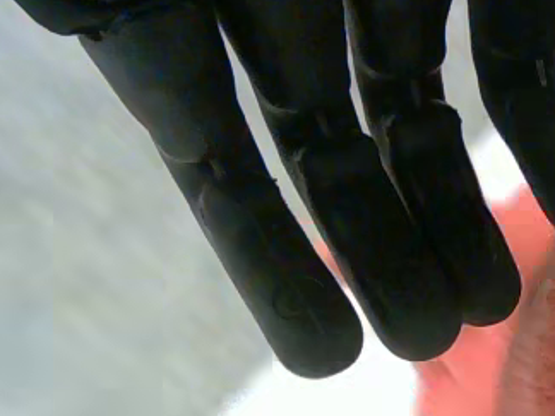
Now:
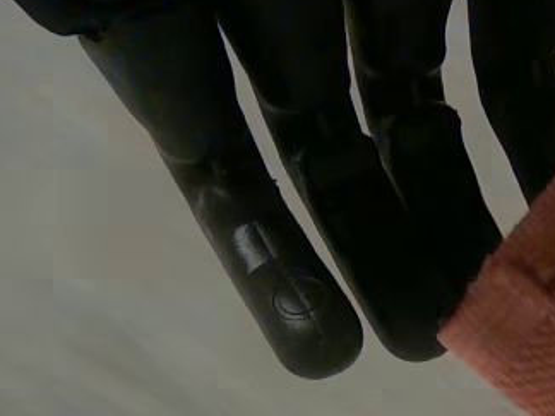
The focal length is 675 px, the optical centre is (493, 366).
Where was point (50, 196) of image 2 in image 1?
out of view
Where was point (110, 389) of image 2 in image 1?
out of view
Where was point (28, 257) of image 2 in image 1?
out of view
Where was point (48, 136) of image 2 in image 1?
out of view
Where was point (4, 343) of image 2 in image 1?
out of view
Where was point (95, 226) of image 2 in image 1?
out of view
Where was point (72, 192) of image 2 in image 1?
out of view
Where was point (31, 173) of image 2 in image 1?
out of view
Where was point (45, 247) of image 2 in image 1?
out of view
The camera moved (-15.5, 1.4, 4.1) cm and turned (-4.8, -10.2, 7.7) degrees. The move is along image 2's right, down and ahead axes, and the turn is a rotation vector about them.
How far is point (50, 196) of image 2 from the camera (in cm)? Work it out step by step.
In image 1: out of view, so can't triangulate
Depth by eye ≈ 51.6 cm
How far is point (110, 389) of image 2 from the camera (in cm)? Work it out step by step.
In image 1: out of view, so can't triangulate
Depth by eye ≈ 55.8 cm
